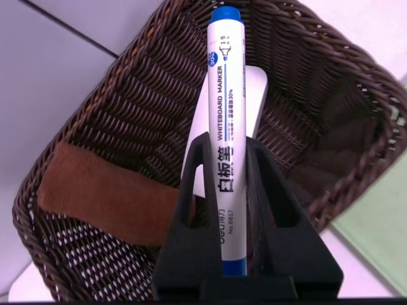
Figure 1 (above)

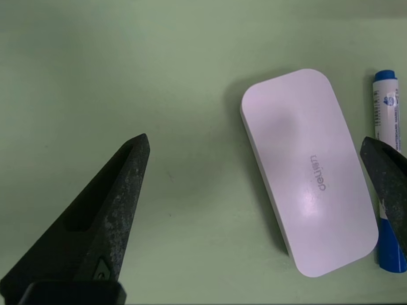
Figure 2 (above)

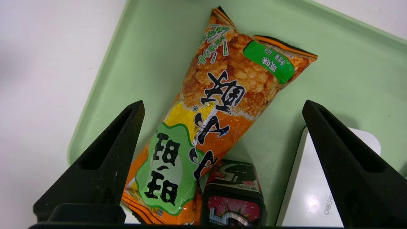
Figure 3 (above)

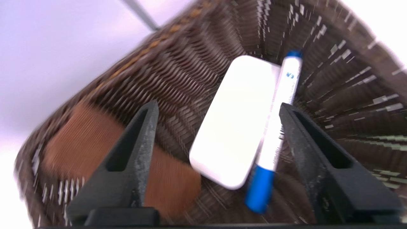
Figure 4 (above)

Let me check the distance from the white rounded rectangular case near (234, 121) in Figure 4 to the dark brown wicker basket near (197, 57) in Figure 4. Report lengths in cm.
around 7.4 cm
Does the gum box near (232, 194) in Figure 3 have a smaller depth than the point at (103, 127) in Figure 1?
yes
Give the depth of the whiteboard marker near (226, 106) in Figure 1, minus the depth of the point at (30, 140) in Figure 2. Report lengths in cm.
-5.6 cm
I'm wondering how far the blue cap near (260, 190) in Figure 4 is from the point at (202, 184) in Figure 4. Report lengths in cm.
around 8.5 cm
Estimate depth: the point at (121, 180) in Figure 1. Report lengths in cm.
around 23.4 cm
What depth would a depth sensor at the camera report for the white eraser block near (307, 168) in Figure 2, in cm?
around 17.0 cm
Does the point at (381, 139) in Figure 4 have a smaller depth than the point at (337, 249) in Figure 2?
yes
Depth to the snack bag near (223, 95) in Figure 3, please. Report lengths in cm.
around 15.3 cm
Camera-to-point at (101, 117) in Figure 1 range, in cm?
around 24.5 cm
